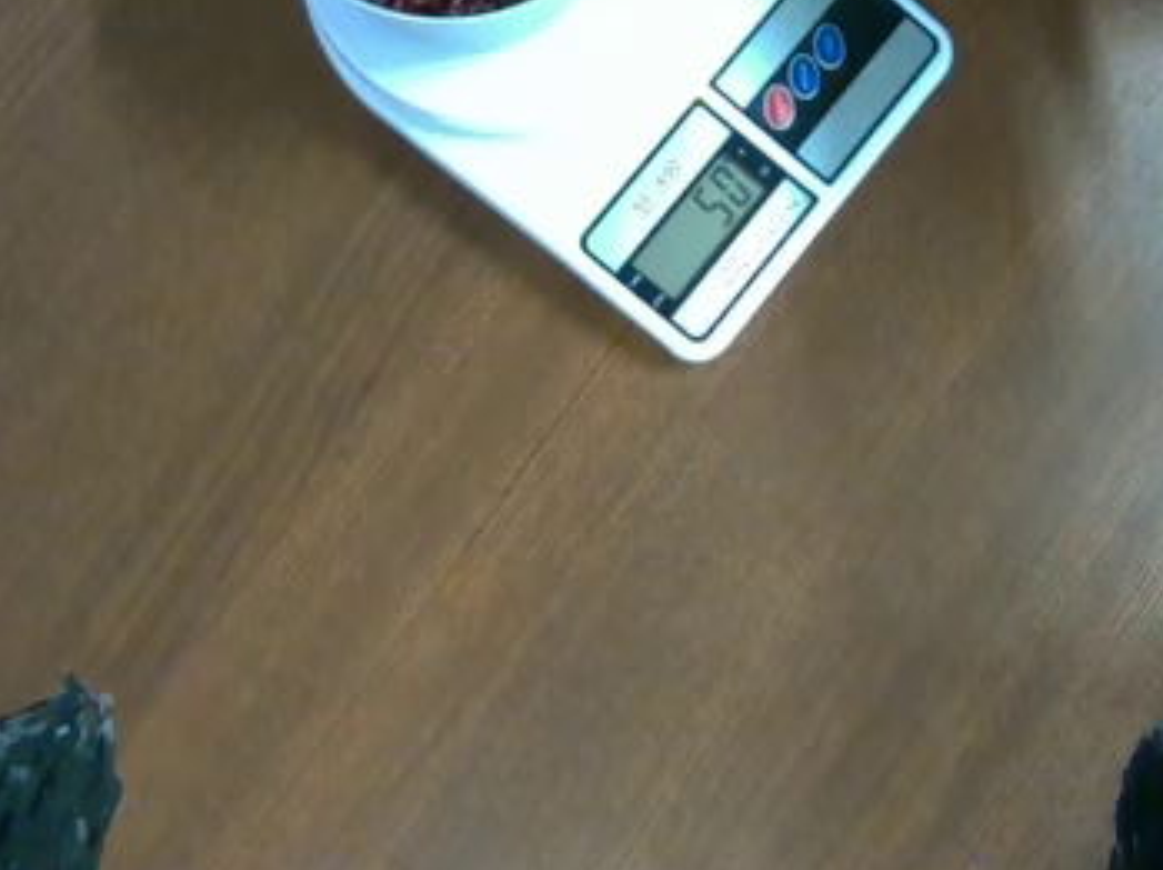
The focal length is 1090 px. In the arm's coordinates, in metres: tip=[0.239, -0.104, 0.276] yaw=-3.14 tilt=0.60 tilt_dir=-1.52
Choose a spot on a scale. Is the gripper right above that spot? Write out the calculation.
Scale: at (668, 108)
Spot straight below the gripper: (656, 599)
Offset right in the picture ~ 0.002 m
Offset up in the picture ~ 0.170 m
Picture right, in the arm's axes = (cos(yaw), sin(yaw)) = (cos(-3.14), sin(-3.14)) = (-1.000, -0.002)
Picture up, in the arm's axes = (-sin(yaw), cos(yaw)) = (0.002, -1.000)
Move = offset right * picture right + offset up * picture up = 0.002 * (-1.000, -0.002) + 0.170 * (0.002, -1.000) = (-0.002, -0.170) m
Goal = tip + move = (0.239, -0.104) + (-0.002, -0.170) = (0.237, -0.274) m
Length of the move = sqrt((-0.002)**2 + (-0.170)**2) = 0.170 m
Lined up (within 0.02 m)? 0.170 >= 0.02, so no
